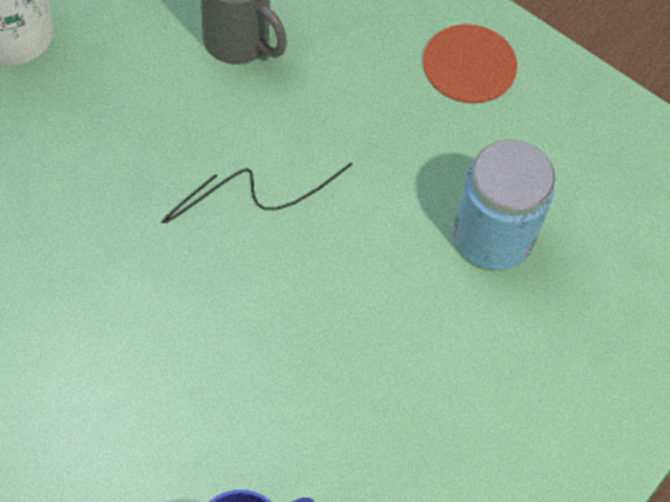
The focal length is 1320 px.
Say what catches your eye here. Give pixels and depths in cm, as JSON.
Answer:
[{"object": "coaster", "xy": [470, 63], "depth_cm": 138.1}]

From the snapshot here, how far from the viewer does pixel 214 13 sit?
130.5cm

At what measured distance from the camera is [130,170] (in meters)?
1.30

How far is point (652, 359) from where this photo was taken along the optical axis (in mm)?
1235

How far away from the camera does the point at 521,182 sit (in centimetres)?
118.1

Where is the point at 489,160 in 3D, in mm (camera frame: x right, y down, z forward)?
(139, -81, 1190)

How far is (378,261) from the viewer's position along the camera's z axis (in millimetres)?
1268

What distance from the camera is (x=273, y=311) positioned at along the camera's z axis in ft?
4.06

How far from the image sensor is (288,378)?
120.5cm

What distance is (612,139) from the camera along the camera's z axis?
4.431 feet
